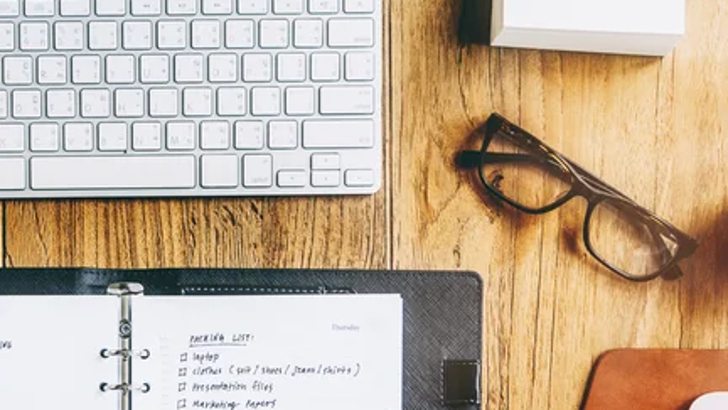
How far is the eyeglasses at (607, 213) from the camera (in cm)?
72.2
